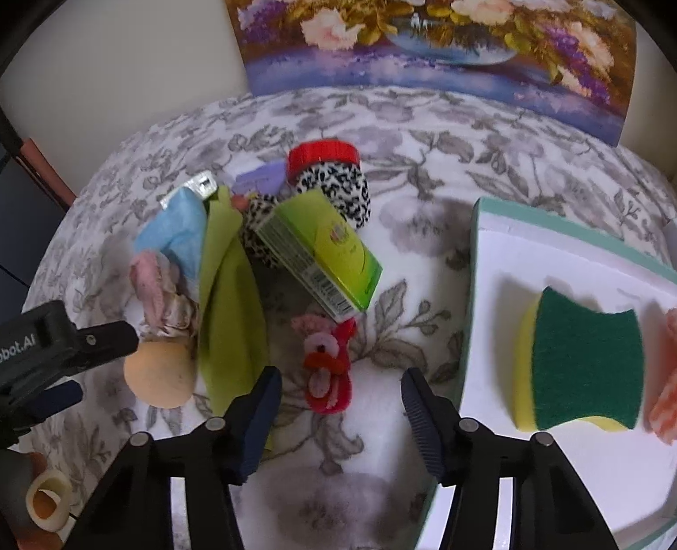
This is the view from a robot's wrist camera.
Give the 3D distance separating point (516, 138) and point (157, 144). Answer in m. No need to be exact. about 0.56 m
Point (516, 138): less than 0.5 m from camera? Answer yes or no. yes
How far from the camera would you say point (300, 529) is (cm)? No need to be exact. about 10 cm
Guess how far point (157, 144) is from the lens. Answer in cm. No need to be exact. about 38 cm
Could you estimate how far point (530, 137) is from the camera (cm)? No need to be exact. about 22 cm
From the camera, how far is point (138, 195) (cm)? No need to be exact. about 30 cm
